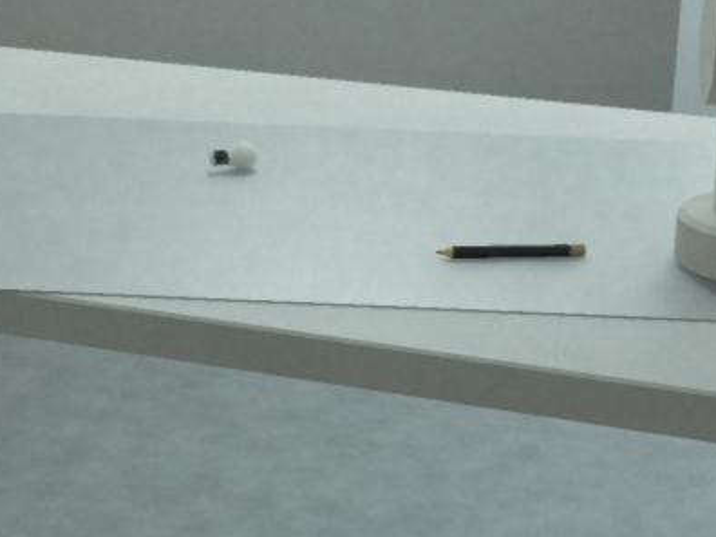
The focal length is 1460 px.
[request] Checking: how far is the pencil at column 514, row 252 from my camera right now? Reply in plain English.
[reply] The pencil at column 514, row 252 lies at roughly 90 cm from the camera.
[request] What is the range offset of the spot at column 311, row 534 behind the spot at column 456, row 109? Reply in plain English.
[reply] In this image, the spot at column 311, row 534 is behind the spot at column 456, row 109 by roughly 66 cm.
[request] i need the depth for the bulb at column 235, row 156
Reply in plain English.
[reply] The depth of the bulb at column 235, row 156 is 108 cm.
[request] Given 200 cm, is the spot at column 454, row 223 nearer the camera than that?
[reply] Yes.
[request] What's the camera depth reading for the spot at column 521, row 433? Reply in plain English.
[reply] The spot at column 521, row 433 lies at roughly 224 cm from the camera.
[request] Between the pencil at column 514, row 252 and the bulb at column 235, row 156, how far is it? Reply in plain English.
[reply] From the bulb at column 235, row 156 to the pencil at column 514, row 252 it is 27 cm.
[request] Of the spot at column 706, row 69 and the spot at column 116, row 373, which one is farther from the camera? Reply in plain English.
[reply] Comparing the spot at column 116, row 373 with the spot at column 706, row 69, the object at greater depth is the spot at column 116, row 373.
